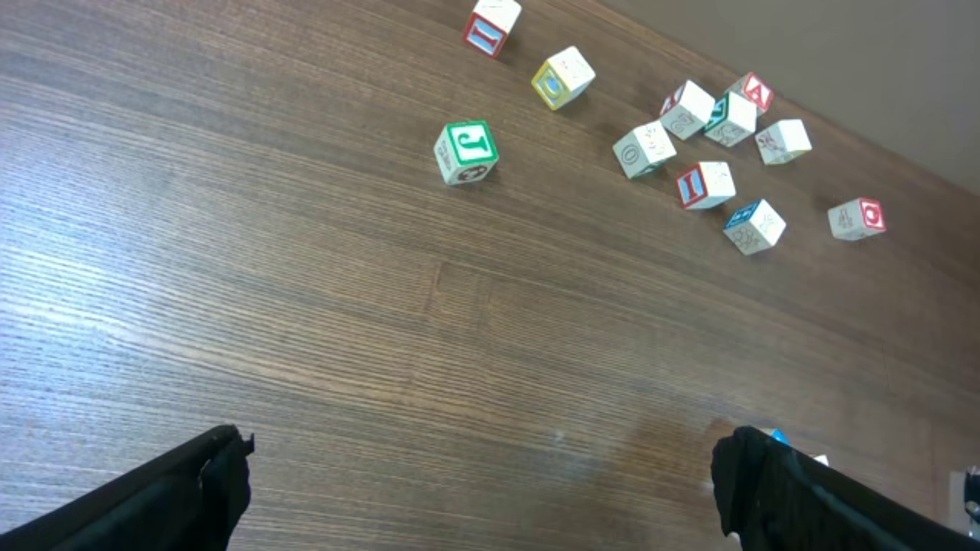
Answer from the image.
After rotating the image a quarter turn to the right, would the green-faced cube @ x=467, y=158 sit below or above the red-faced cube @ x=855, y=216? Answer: above
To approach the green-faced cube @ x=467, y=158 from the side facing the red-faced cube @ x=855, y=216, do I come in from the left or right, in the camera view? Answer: right
